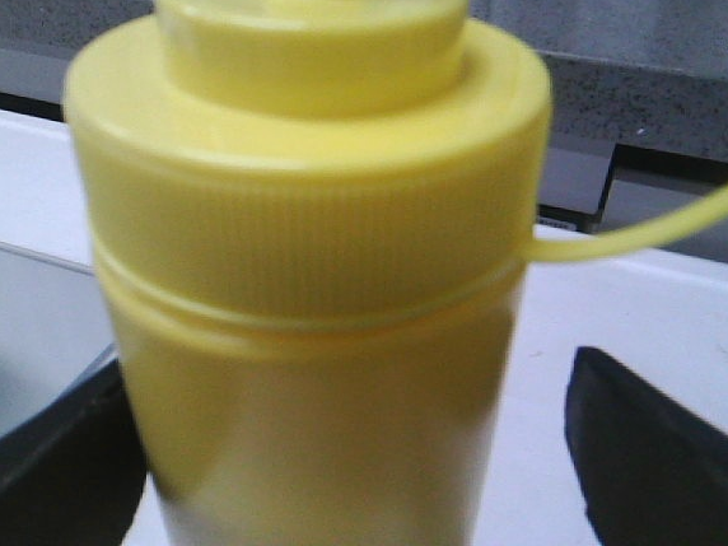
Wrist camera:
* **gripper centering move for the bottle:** left: 0.007 metres, then up: 0.057 metres
